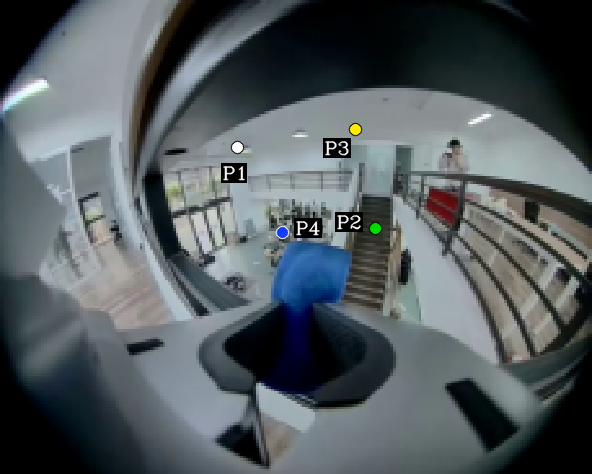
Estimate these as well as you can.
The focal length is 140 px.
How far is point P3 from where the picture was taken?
14.7 ft

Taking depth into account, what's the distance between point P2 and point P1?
24.0 ft

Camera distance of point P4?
23.5 ft

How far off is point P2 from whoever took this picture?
14.4 ft

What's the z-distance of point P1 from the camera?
20.3 ft

